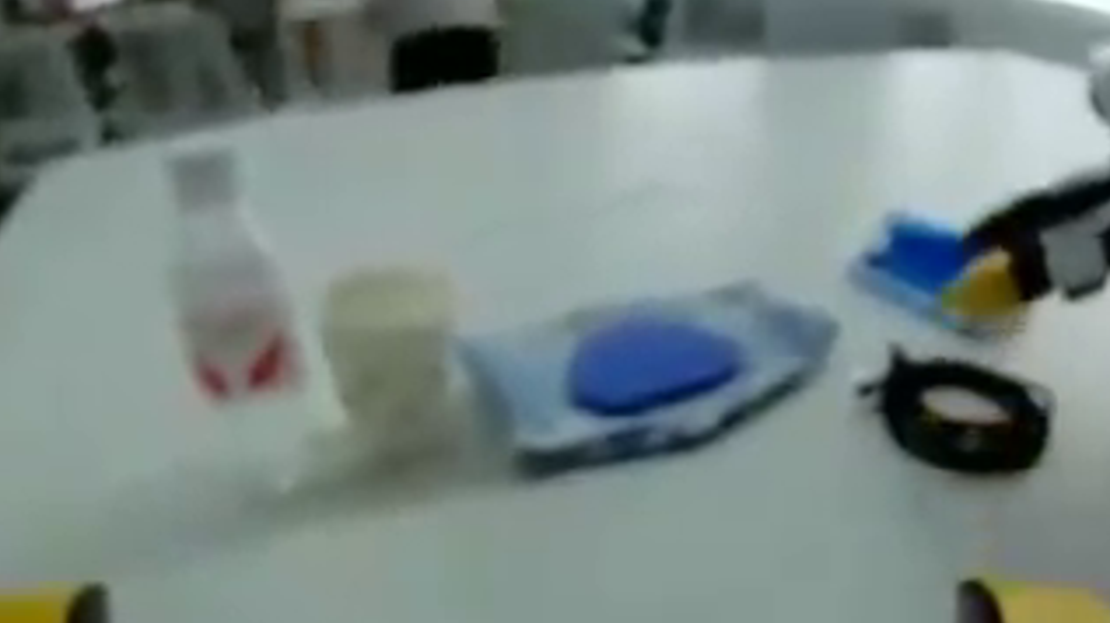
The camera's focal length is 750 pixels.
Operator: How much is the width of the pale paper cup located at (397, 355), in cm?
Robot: 5.9 cm, roughly.
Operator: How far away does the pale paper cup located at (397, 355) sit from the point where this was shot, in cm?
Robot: Close to 34.2 cm.
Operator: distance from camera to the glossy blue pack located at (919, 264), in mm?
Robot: 521 mm from the camera.
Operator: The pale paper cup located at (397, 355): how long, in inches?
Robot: It's about 3.8 in long.
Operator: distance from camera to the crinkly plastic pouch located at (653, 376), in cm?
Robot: The camera is 41.3 cm from the crinkly plastic pouch located at (653, 376).
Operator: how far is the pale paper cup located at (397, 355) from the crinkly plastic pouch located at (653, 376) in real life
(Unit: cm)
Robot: Estimated: 15.1 cm.
